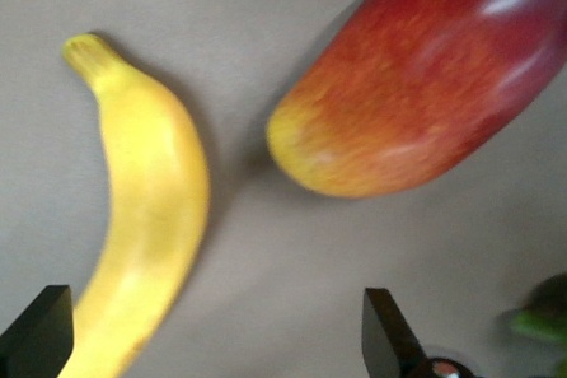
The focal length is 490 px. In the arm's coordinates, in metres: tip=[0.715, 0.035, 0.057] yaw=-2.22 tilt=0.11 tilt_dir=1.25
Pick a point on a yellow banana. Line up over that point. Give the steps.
Yellow banana: pixel (155, 154)
Spot straight below the gripper: (239, 248)
Error right in the picture ~ -0.027 m
Error up in the picture ~ 0.049 m
Picture right, in the arm's axes = (cos(yaw), sin(yaw)) = (cos(-2.22), sin(-2.22)) = (-0.605, -0.797)
Picture up, in the arm's axes = (-sin(yaw), cos(yaw)) = (0.797, -0.605)
Move = error right * picture right + error up * picture up = -0.027 * (-0.605, -0.797) + 0.049 * (0.797, -0.605) = (0.055, -0.008) m
Goal = tip + move = (0.715, 0.035) + (0.055, -0.008) = (0.770, 0.027) m
Distance to move = sqrt(0.055**2 + (-0.008)**2) = 0.056 m
Lined up before moving (within 0.02 m)? 0.056 >= 0.02, so no
